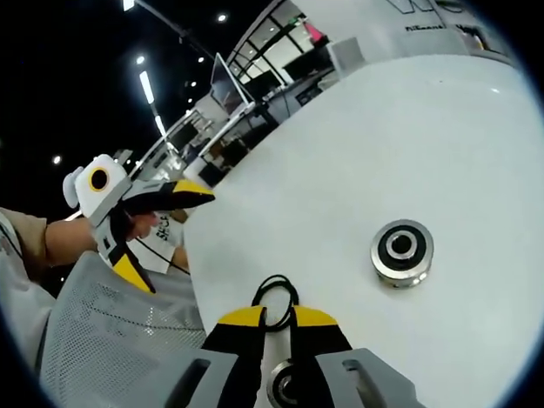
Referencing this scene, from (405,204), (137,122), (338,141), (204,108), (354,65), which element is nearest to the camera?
(405,204)

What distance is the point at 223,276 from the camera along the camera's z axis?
204mm

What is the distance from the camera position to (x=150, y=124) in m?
3.215

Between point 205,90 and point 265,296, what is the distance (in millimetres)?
4958

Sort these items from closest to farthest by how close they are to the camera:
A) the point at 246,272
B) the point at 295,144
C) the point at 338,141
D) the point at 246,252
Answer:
the point at 246,272, the point at 246,252, the point at 338,141, the point at 295,144

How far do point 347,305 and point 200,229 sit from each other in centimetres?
32.9

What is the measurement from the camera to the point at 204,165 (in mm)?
3066

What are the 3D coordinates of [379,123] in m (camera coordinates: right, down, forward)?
(0.161, -0.124, 0.226)

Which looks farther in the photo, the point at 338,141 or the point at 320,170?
the point at 338,141

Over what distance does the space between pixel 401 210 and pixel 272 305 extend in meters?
0.132

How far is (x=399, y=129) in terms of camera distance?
19.0cm

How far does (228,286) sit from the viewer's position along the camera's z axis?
0.610ft

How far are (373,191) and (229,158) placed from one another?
2961 mm

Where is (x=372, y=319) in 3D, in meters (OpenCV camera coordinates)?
(0.061, 0.069, 0.083)

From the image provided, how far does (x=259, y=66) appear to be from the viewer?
3.066 metres

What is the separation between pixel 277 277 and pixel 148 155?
4.709 m

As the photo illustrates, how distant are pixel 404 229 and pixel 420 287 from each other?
0.128 ft

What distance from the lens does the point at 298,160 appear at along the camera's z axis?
29.6cm

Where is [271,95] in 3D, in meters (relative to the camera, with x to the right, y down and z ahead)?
(-0.019, -1.444, 2.145)

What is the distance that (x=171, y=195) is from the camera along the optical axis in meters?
0.179

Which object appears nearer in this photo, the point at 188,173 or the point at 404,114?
the point at 404,114

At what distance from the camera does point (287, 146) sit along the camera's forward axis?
1.241 feet

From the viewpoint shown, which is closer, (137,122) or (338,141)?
(338,141)
